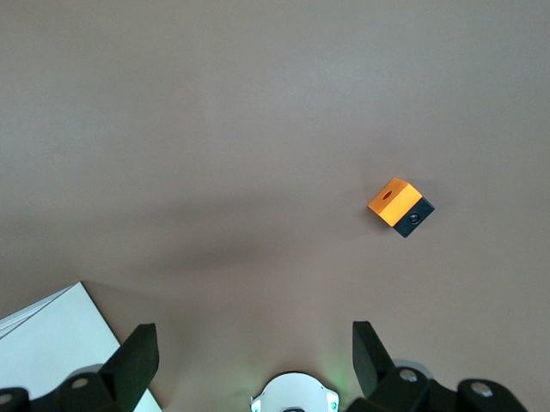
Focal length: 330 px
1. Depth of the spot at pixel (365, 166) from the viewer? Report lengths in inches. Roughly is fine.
The camera is 24in from the spot at pixel (365, 166).
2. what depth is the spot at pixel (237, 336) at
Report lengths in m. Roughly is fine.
I'd say 0.69m.
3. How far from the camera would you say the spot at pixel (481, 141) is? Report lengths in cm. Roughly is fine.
It's roughly 59cm from the lens.
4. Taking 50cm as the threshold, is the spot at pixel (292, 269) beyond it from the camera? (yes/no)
Yes.
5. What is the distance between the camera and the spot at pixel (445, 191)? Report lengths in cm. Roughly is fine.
62cm or so.
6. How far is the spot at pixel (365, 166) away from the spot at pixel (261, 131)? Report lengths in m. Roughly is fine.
Estimated: 0.20m.
